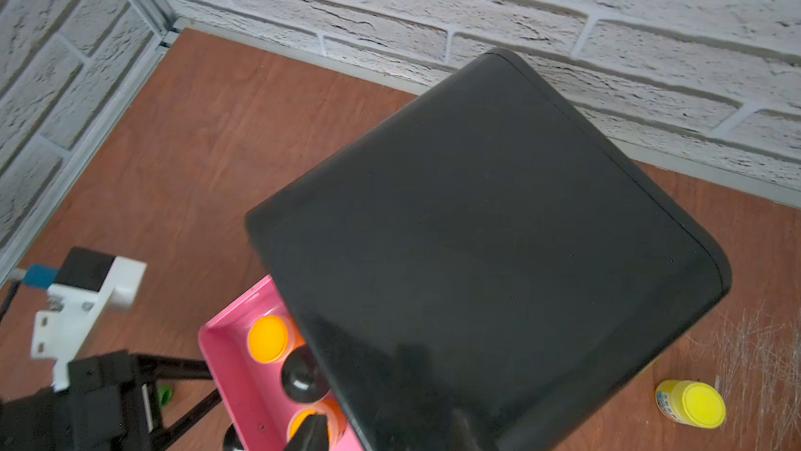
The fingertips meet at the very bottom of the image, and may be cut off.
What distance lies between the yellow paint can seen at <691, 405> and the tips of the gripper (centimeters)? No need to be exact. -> 31 centimeters from the fingertips.
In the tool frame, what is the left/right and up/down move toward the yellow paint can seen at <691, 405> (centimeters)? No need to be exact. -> It's 25 centimeters right and 14 centimeters down in the gripper's frame.
